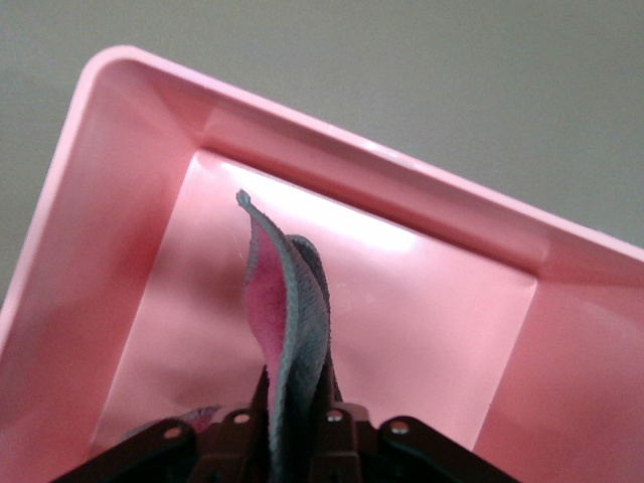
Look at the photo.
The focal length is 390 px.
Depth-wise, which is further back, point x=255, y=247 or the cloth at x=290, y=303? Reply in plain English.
That would be point x=255, y=247.
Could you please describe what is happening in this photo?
A dark gripper at the bottom of the view is holding a folded piece of fabric, pink on one side with a grey-blue edge and back. It is held over a pink, straight-sided container that has nothing else clearly visible inside. The container rests on a plain greyish surface, and light reflects off its glossy base.
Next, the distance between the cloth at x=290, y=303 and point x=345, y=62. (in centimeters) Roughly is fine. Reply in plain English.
Close to 16 centimeters.
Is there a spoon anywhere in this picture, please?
No, there is no spoon in view.
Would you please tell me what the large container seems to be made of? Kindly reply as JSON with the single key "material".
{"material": "plastic"}
